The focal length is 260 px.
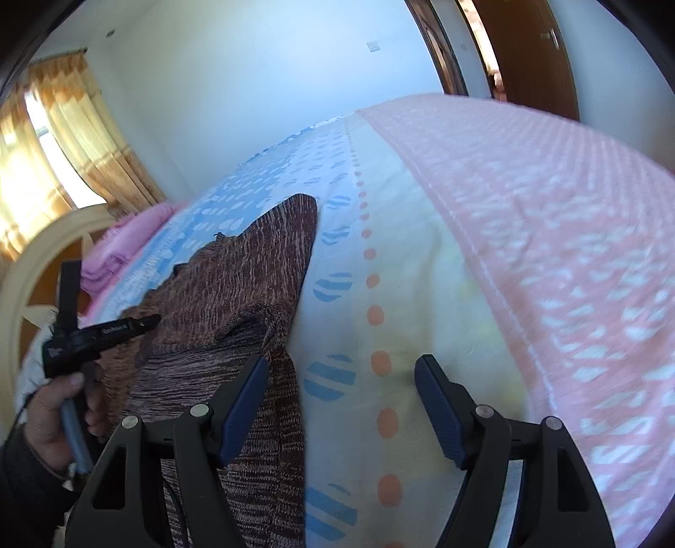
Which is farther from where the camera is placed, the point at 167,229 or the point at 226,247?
the point at 167,229

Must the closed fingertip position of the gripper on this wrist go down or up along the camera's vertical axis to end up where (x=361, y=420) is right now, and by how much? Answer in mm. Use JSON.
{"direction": "down", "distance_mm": 25}

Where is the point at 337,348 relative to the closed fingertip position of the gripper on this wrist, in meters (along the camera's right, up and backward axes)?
(-0.003, 0.003, -0.017)

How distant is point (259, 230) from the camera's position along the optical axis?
27.5 cm

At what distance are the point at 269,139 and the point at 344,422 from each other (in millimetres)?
2305

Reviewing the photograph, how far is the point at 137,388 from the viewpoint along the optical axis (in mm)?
192

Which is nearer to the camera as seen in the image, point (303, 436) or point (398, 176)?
point (303, 436)

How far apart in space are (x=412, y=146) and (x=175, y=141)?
248.1 centimetres

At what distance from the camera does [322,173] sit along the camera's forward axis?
0.398 m

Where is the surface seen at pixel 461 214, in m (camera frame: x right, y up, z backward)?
(0.096, 0.060, -0.184)

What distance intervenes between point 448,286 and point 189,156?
2615 millimetres

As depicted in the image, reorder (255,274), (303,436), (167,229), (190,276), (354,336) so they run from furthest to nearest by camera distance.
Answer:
(167,229) → (190,276) → (255,274) → (354,336) → (303,436)

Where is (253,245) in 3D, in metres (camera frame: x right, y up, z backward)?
(-0.094, 0.048, -0.266)

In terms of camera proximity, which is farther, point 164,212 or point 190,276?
point 164,212

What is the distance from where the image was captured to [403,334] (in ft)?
0.441

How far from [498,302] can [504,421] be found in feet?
0.248

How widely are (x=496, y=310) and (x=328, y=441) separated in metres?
0.107

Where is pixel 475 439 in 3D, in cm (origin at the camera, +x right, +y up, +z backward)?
(4.0, -4.5, -6.0)

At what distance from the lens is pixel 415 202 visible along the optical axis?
227 mm

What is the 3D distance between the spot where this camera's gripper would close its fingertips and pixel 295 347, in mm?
42

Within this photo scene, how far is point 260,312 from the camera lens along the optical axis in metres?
0.166

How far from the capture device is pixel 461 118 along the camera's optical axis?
0.391 m

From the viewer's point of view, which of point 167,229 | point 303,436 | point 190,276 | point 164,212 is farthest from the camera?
point 164,212

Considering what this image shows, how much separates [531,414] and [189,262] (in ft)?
1.357

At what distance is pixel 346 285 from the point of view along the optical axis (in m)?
0.183

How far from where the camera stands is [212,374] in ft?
0.550

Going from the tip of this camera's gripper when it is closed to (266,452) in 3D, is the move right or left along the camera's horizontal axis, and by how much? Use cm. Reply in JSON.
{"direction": "left", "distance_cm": 3.9}
